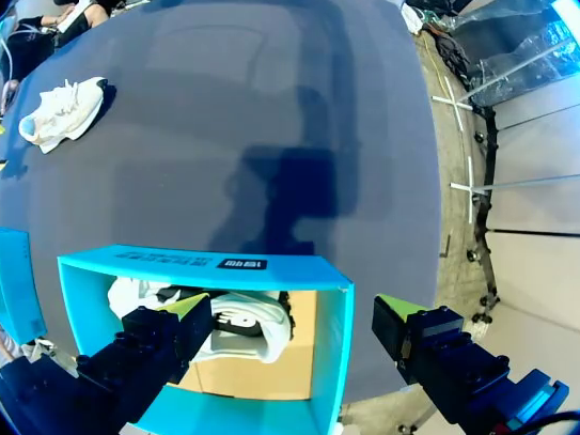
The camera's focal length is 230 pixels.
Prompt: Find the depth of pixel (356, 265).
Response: Approximately 14 in

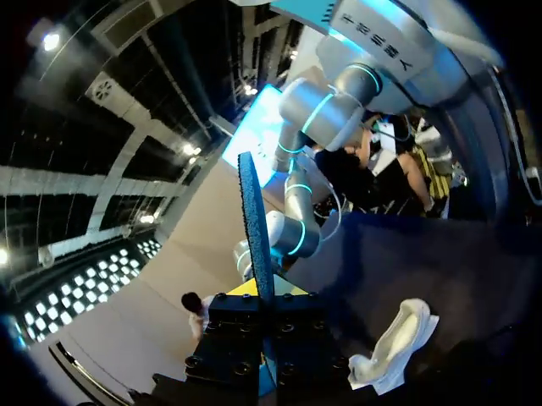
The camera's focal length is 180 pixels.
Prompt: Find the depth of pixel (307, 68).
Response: Approximately 92 in

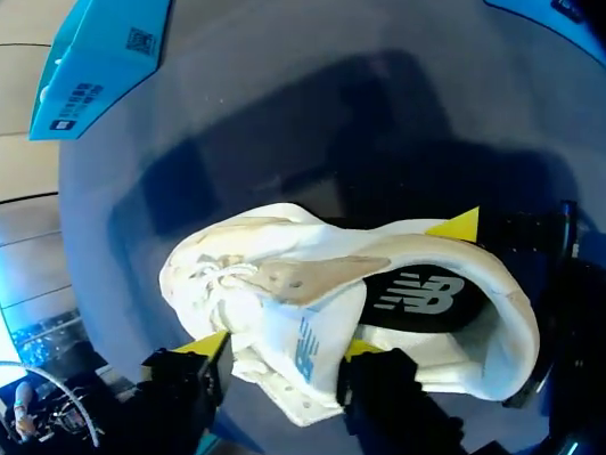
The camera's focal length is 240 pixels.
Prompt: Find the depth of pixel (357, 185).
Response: Approximately 7 in

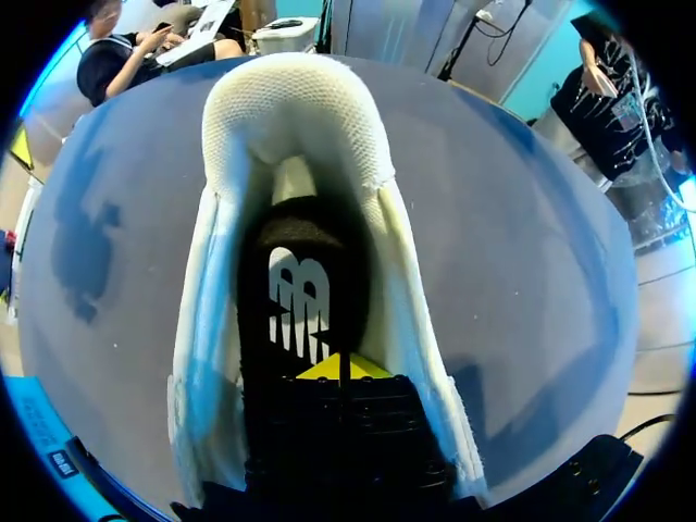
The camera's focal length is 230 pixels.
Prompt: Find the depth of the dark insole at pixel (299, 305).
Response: Approximately 4 in

